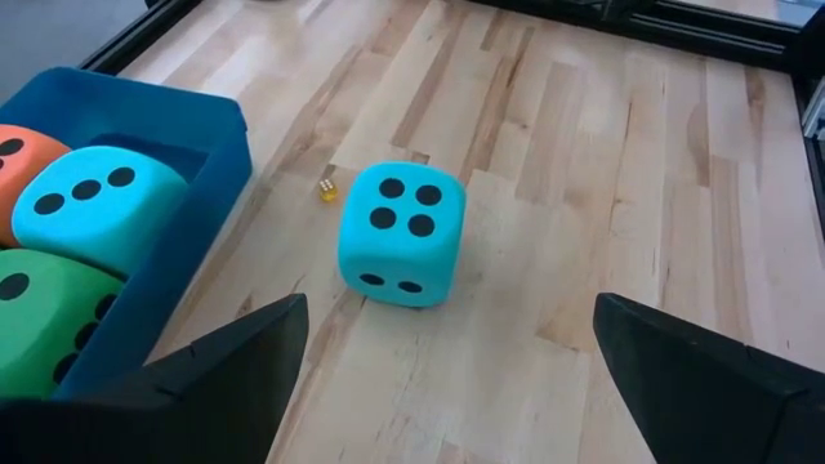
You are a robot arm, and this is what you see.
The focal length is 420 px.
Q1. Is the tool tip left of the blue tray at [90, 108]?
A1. no

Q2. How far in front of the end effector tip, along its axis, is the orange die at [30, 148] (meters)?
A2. 0.195

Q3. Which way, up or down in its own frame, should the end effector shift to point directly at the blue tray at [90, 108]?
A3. up

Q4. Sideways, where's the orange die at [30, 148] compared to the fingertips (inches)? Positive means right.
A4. -11.1

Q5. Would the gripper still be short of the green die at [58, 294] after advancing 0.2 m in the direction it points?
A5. no

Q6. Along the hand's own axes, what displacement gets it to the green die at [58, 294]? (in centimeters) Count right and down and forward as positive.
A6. [-21.6, 5.7, 11.4]

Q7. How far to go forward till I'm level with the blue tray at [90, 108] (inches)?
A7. 12.0

